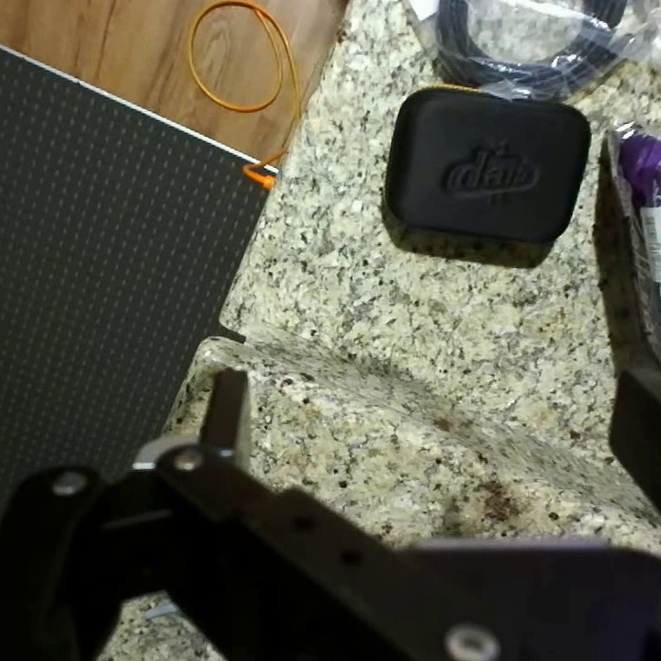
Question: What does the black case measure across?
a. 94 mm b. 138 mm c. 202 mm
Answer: a.

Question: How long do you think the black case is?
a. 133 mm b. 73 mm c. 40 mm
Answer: a.

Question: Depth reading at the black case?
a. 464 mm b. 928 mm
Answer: a.

